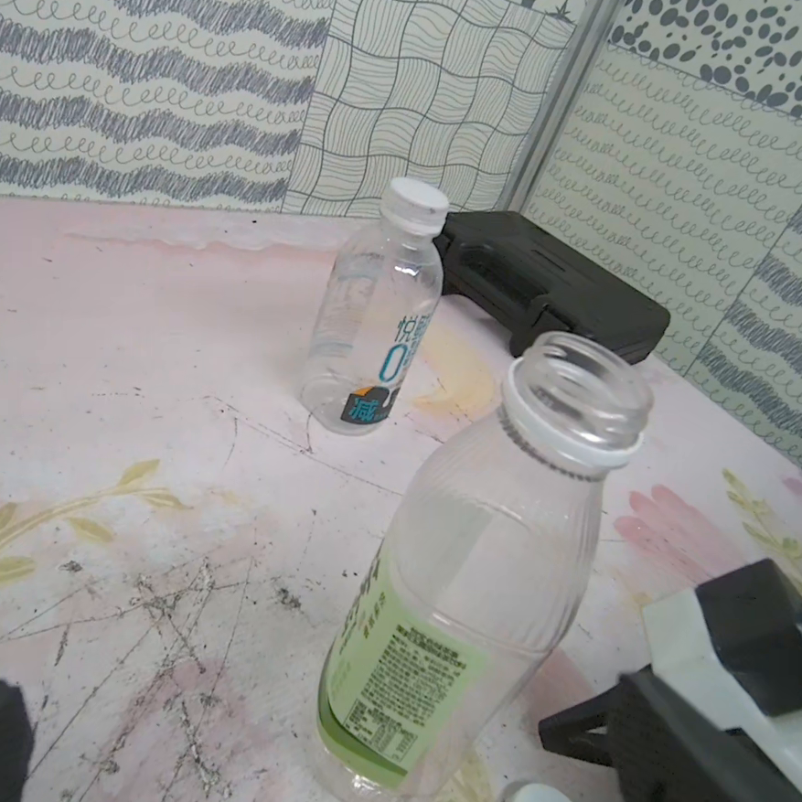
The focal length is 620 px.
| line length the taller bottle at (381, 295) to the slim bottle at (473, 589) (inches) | 9.0 |
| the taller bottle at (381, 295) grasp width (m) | 0.070 |
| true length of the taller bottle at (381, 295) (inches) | 6.7 |
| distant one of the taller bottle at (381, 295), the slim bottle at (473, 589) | taller bottle |
